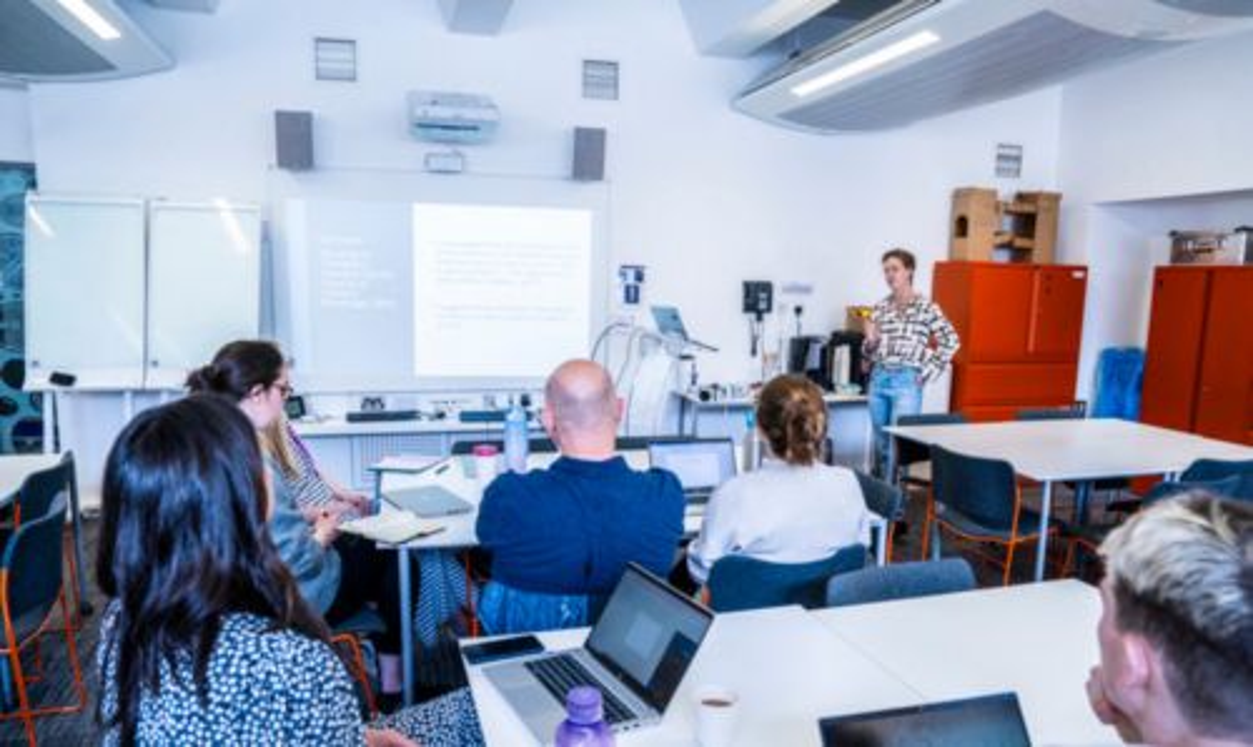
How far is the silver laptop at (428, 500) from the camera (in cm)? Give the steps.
Edges: (382, 494), (473, 508)
Actual size ≈ 31.4 cm
Size in pixels = sqrt((473 - 382)^2 + (508 - 494)^2) = 92 px
Focal length ≈ 780 px
Distance = focal length * actual size / size in pixels = 780 * 31.4 / 92 = 266.2 cm
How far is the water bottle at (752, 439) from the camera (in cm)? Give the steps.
Edges: (753, 408), (753, 469)
Actual size ≈ 24.3 cm
Size in pixels = 469 - 408 = 61 px
Distance = focal length * actual size / size in pixels = 780 * 24.3 / 61 = 310.7 cm
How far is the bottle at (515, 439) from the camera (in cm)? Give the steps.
Edges: (516, 401), (515, 471)
Actual size ≈ 26.4 cm
Size in pixels = sqrt((516 - 515)^2 + (471 - 401)^2) = 70 px
Distance = focal length * actual size / size in pixels = 780 * 26.4 / 70 = 294.2 cm
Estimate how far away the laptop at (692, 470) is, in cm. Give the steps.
Edges: (650, 464), (737, 464)
Actual size ≈ 32.5 cm
Size in pixels = 737 - 650 = 87 px
Distance = focal length * actual size / size in pixels = 780 * 32.5 / 87 = 291.4 cm
